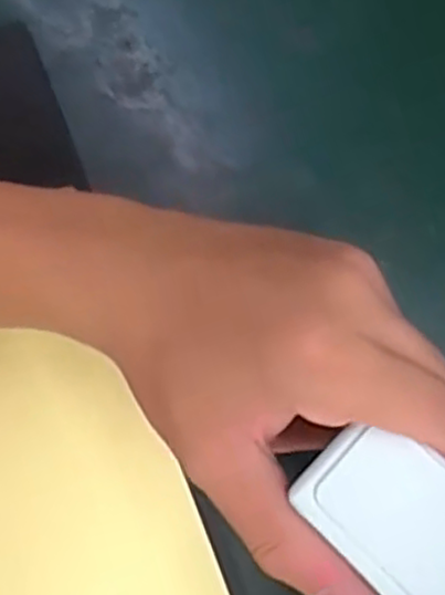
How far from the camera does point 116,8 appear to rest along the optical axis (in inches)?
12.96

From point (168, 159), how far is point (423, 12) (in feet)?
0.423

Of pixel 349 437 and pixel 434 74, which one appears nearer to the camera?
pixel 349 437

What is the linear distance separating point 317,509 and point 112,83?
0.656 ft

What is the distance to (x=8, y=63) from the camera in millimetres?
333

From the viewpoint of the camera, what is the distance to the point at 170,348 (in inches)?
8.93

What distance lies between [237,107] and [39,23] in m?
0.095

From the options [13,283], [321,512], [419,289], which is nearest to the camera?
[321,512]

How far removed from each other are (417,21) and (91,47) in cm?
14.4

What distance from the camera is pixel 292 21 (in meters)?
0.324

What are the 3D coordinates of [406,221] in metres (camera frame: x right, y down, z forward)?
(0.077, -0.032, 0.313)

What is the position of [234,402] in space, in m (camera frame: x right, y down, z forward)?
(0.004, 0.028, 0.219)

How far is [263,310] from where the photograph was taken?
21.2 centimetres

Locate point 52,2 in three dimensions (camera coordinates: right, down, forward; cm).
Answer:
(-7.5, -13.0, 33.1)

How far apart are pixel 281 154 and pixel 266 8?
68 millimetres

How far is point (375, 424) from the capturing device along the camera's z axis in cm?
21.3

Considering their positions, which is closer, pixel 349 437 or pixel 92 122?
pixel 349 437

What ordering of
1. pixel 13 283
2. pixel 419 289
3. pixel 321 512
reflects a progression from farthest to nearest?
pixel 419 289 → pixel 13 283 → pixel 321 512

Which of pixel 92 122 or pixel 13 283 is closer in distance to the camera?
pixel 13 283

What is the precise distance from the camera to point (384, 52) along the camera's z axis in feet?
1.051

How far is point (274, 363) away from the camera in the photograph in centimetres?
20.9

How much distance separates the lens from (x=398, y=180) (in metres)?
0.315

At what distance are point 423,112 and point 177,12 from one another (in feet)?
0.383
